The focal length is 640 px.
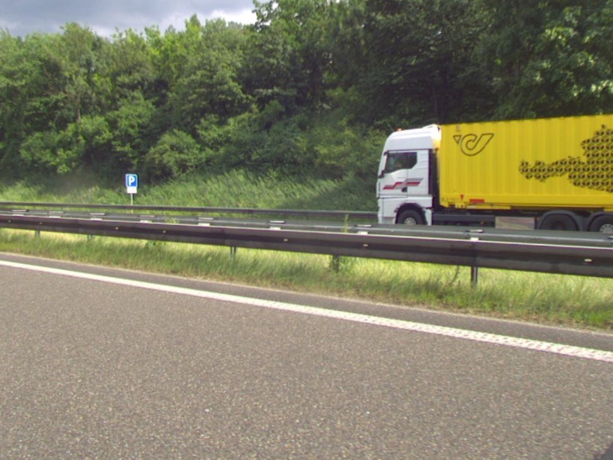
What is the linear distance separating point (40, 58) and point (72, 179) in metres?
14.9

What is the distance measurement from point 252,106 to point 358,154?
11.6m

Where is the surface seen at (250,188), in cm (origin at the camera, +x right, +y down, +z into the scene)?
(-389, -274, 4349)

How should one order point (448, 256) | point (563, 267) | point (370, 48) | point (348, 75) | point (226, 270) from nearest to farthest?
point (563, 267) → point (448, 256) → point (226, 270) → point (370, 48) → point (348, 75)

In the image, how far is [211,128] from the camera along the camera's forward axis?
50451 mm

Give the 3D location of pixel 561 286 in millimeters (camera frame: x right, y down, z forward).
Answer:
(3095, 651, 8230)

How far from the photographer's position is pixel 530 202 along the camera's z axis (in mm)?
20295

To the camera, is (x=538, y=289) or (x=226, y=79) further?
(x=226, y=79)

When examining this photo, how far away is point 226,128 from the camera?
4920cm

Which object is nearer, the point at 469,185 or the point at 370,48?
the point at 469,185

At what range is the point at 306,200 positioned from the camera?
3909cm

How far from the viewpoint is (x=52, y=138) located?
62.5 metres

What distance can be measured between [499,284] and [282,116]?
4713cm

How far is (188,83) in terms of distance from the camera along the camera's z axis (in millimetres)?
50104

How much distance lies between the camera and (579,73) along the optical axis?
27.9 metres

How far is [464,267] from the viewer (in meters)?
7.94

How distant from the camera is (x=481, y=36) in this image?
33745 millimetres

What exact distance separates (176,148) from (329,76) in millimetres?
14223

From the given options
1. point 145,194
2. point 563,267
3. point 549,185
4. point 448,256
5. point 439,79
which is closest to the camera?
point 563,267

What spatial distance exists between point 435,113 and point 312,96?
12.4 meters

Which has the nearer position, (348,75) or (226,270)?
(226,270)

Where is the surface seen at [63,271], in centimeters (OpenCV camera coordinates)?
(-403, 68, 1038)

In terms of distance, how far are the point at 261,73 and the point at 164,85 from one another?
13.4m
